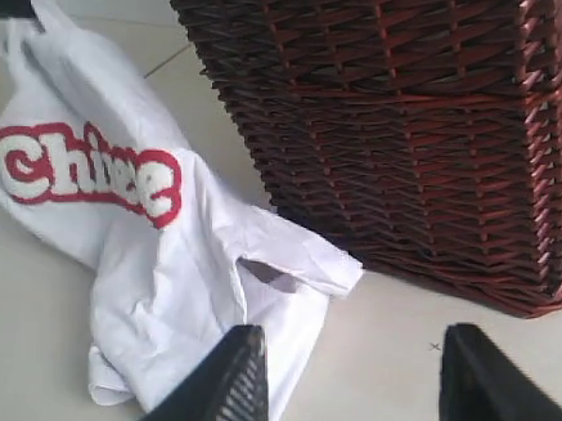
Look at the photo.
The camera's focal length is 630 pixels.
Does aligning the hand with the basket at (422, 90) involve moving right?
Yep
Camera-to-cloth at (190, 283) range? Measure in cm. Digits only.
54.1
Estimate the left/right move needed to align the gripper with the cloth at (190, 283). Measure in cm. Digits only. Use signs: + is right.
-13.3
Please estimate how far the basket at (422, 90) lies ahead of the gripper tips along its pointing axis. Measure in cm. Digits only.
29.2
